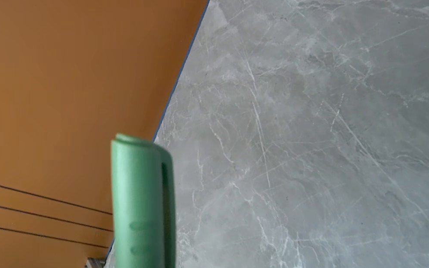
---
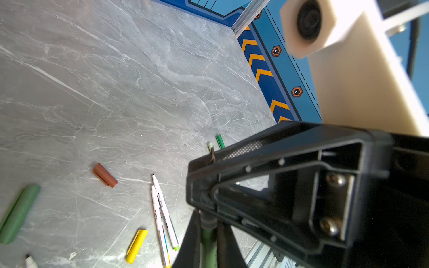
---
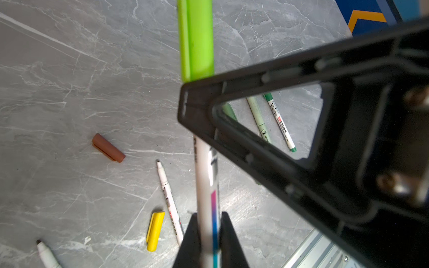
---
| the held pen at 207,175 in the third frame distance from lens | 0.073 meters. |
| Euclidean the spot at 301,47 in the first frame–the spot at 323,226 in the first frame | 0.208 meters. |
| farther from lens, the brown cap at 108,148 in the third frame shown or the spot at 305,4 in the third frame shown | The spot at 305,4 in the third frame shown. |
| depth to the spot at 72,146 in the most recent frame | 0.200 meters. |
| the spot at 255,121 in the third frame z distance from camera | 0.305 meters. |
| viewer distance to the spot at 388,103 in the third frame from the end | 0.318 meters. |
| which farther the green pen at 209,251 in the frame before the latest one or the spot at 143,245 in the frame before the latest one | The spot at 143,245 in the frame before the latest one. |
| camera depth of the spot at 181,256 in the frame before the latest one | 0.061 meters. |
